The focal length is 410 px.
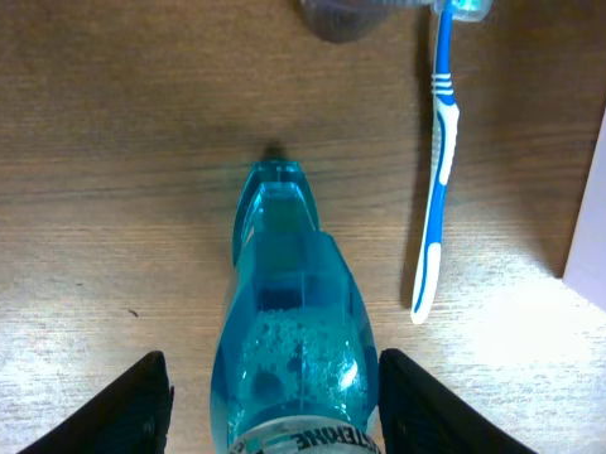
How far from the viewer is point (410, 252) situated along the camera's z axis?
0.738ft

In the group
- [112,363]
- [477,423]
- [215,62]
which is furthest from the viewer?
[112,363]

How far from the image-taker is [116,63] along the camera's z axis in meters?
0.18

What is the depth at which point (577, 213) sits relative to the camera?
0.738 ft

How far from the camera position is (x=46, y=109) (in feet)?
0.61

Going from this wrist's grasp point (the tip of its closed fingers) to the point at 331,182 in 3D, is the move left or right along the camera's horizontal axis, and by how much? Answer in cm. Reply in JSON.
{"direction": "right", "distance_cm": 2.1}

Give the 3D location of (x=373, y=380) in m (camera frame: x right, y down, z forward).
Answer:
(0.015, 0.033, 0.088)

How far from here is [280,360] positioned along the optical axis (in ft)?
0.26

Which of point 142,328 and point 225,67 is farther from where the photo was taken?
point 142,328

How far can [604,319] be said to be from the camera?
9.83 inches

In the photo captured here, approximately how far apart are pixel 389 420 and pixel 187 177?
0.15 m

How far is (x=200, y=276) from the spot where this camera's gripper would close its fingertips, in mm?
134

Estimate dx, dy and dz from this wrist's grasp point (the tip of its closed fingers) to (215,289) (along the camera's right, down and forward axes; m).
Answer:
(-0.042, 0.000, 0.128)

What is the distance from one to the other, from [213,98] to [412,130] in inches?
3.79

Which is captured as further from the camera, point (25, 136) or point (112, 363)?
point (112, 363)

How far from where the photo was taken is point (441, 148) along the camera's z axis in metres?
0.20

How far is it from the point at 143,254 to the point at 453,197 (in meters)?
0.17

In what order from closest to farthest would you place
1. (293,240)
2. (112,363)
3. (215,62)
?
(293,240) < (215,62) < (112,363)

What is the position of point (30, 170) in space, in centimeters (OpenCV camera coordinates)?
(-13.4, -2.8, 19.3)

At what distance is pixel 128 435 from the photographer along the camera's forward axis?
6.9cm

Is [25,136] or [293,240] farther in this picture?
[25,136]

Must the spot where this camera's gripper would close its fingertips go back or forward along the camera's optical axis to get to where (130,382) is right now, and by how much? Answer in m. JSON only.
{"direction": "back", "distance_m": 0.021}

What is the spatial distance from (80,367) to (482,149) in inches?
9.99

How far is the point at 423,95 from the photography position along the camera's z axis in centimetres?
19.7

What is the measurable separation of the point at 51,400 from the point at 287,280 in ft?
0.78

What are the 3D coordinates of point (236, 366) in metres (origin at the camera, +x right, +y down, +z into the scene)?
(-0.013, 0.028, 0.082)

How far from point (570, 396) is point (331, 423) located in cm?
26.3
